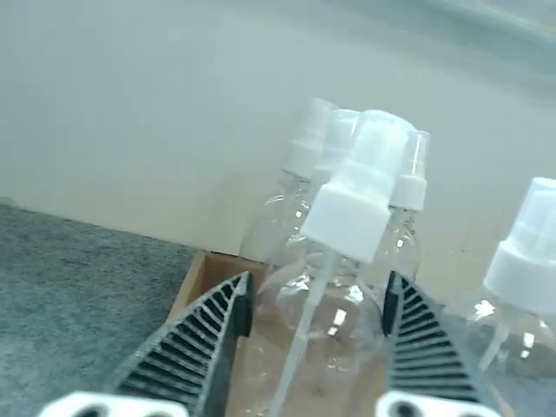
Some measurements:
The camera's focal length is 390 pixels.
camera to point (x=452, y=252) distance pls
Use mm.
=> It's 365 millimeters away.
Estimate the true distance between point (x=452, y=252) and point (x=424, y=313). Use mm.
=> Roughly 283 millimeters.
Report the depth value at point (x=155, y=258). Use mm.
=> About 315 millimeters.
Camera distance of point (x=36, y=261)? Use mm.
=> 267 millimeters from the camera.
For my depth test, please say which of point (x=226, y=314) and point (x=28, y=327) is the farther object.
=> Point (x=28, y=327) is more distant.
